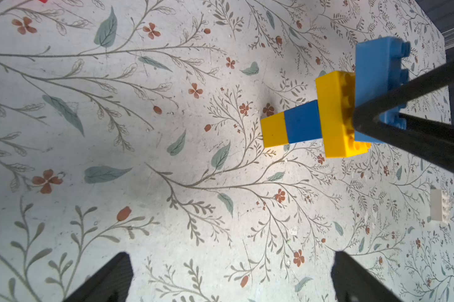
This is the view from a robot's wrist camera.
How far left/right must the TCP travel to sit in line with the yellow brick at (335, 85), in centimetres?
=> About 7.2 centimetres right.
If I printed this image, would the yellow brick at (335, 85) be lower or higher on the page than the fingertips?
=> In the image, the yellow brick at (335, 85) appears higher than the fingertips.
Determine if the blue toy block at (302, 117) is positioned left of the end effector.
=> No.
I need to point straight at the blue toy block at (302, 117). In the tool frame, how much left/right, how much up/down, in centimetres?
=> Shift 6.4 centimetres right and 2.5 centimetres up.
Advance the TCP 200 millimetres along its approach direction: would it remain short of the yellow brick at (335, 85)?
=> No.
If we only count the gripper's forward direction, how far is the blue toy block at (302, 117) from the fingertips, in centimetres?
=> It's 11.1 centimetres.
